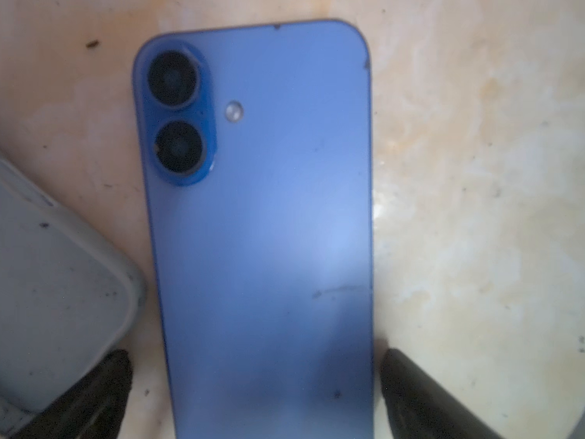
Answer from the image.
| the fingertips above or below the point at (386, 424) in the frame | Above. |
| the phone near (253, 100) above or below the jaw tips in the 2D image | Above. |
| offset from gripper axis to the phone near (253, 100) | Right 0.1 cm, then up 8.1 cm. |
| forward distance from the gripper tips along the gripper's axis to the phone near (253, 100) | 2.9 cm. |
